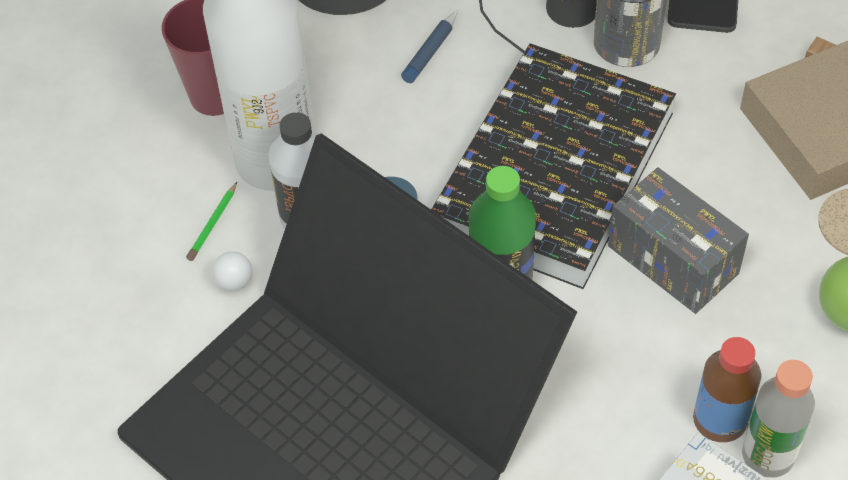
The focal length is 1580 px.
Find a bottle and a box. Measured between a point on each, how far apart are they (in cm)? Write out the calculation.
Bottle: pixel (779, 420), depth ≈ 136.0 cm
Box: pixel (677, 239), depth ≈ 151.0 cm
Offset across the image ≈ 16.8 cm
Depth offset = 151.0 - 136.0 = 15.0 cm
Distance = √(offset across the image² + depth offset²) = √(16.8² + 15.0²) = 22.5 cm
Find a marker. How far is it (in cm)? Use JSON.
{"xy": [428, 48], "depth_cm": 172.9}
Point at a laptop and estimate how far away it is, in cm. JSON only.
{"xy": [362, 350], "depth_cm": 150.2}
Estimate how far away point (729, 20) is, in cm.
175.0
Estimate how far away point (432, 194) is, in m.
1.637
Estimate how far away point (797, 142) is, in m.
1.604
